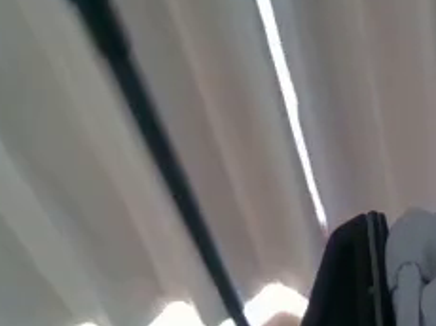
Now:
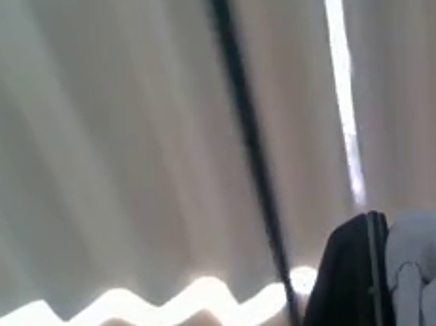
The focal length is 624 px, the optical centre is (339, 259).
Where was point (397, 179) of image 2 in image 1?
[361, 189]
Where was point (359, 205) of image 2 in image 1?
[322, 222]
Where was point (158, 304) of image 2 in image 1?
out of view
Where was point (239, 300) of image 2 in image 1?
[211, 325]
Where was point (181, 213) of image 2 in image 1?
[141, 247]
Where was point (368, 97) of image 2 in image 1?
[319, 123]
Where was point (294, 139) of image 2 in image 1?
[248, 168]
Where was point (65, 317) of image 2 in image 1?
out of view
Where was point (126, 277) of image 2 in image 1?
[93, 313]
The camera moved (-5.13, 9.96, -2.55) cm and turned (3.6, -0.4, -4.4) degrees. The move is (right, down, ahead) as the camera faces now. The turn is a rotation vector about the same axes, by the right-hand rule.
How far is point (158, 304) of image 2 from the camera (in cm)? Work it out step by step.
Match in image 1: out of view, so can't triangulate
Depth ≈ 120.8 cm
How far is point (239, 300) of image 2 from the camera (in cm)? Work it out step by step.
Match in image 1: (211, 325)
Lens distortion: small
Without the rotation = (211, 325) rotated by (-3.6, 0.4, 4.4) degrees = (208, 355)
Shift in y = 355 - 300 = 55 px
Pixels from centre = 355 - 259 = 96 px
Depth = (focal length * move down - pixels from centre * move ahead) / shift = (624 * 9.96 - 96 * (-2.55)) / 55 = (6215.04 - (-244.8)) / 55 = 6459.84 / 55 = 117.5 cm
